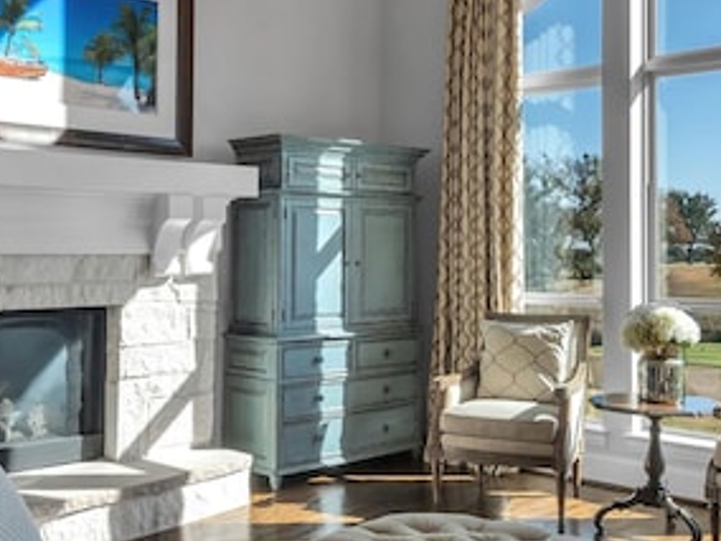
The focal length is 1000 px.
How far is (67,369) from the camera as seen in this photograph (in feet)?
16.7

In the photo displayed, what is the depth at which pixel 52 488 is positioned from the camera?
4.48 meters

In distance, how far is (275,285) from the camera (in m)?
5.56

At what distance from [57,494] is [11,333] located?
0.91 meters

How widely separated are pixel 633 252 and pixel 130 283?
2.73 m

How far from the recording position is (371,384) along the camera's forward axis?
19.7 ft

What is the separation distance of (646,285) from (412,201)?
1541 millimetres

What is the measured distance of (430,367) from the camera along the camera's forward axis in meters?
6.33

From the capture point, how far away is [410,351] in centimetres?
627

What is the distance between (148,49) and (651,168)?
9.38 ft

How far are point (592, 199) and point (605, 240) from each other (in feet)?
1.11

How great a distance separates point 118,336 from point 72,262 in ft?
1.50

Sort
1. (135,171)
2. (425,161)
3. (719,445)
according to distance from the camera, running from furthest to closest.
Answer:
(425,161)
(135,171)
(719,445)

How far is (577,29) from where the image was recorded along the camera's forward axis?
5.94 metres

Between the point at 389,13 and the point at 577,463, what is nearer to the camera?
the point at 577,463

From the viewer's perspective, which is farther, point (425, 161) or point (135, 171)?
point (425, 161)

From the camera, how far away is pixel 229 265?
583 centimetres

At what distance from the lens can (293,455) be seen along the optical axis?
5.55 m

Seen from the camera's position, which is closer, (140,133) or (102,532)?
(102,532)

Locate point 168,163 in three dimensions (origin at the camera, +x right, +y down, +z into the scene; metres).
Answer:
(-0.95, -0.53, 5.02)

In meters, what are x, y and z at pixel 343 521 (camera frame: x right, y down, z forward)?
(-0.08, 1.20, 4.83)

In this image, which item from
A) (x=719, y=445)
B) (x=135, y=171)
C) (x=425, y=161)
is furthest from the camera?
(x=425, y=161)

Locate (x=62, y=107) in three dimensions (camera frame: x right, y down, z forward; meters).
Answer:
(-1.51, -0.82, 5.11)
